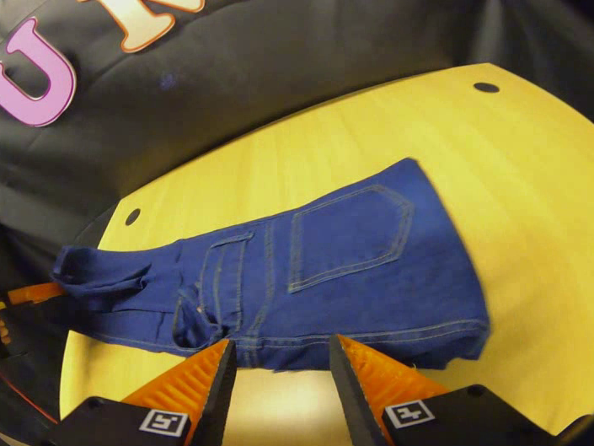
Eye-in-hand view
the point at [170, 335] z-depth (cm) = 28
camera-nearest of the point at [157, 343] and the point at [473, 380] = point at [473, 380]
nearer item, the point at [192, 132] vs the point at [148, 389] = point at [148, 389]
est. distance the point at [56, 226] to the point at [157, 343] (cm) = 56
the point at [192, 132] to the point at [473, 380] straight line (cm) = 59
